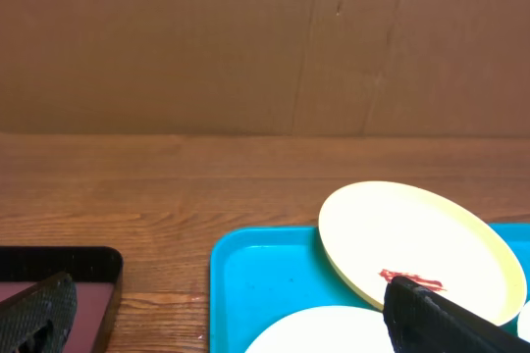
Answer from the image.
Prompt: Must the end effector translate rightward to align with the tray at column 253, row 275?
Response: yes

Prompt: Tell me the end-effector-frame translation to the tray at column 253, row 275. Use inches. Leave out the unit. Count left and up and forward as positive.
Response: -0.9, -6.0, 6.6

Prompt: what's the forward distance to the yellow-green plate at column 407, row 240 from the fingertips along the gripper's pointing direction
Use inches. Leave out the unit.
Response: 8.5

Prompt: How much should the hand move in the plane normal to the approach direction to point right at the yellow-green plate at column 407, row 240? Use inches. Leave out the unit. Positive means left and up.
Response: -7.8, -5.7

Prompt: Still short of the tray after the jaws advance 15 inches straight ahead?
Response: no

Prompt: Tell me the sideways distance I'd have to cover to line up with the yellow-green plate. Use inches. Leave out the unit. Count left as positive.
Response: -7.8

